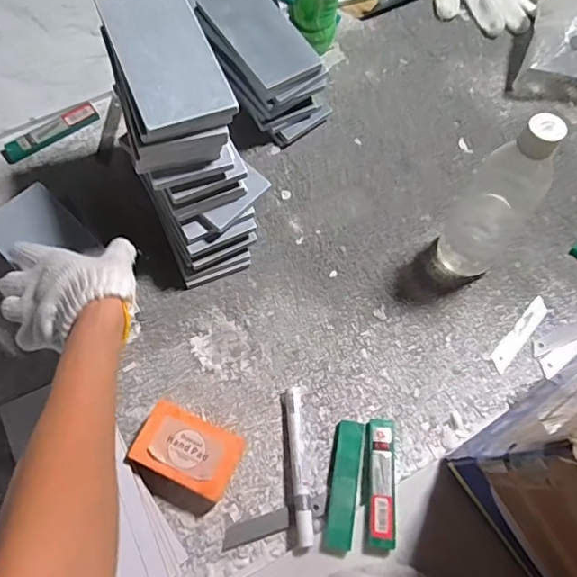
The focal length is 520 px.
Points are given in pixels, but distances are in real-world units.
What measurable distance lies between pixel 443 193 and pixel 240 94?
0.895 feet

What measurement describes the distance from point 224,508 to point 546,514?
27.1cm

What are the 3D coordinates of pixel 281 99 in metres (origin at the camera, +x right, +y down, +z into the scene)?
(-0.009, -0.212, 0.577)

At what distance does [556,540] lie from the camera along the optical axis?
384 mm

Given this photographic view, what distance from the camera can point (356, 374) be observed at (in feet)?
1.794

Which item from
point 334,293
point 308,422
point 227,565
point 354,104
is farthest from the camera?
point 354,104

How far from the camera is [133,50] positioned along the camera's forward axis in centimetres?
42.0

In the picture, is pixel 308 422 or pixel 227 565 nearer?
pixel 227 565

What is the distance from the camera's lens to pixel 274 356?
0.550 metres

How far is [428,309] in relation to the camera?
58.4 centimetres

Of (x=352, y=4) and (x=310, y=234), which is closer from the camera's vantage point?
(x=310, y=234)

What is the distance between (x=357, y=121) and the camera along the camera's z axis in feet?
2.213

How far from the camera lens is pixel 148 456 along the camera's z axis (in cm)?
46.6

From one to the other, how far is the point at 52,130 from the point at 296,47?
309mm

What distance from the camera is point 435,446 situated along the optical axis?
52.4cm

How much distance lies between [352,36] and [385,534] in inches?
25.10

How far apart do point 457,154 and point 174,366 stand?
43.9 centimetres

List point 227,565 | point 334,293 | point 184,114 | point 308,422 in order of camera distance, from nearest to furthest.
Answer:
1. point 184,114
2. point 227,565
3. point 308,422
4. point 334,293

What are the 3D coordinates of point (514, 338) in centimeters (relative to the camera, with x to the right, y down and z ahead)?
(24.7, 5.5, 57.4)

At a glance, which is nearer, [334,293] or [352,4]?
[334,293]

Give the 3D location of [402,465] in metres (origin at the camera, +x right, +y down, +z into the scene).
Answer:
(0.112, 0.174, 0.512)

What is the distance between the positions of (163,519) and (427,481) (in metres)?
0.253

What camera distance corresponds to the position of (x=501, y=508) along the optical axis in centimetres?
44.5
